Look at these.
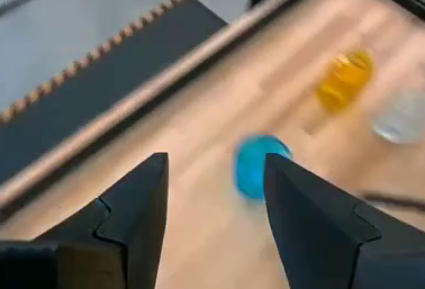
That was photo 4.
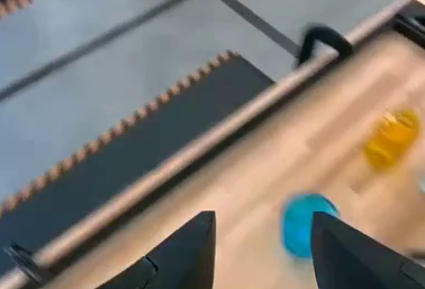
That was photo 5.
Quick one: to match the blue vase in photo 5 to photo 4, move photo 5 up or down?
up

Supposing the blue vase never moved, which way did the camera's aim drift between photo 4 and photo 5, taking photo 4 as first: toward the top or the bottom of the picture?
the top

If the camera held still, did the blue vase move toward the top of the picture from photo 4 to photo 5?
no

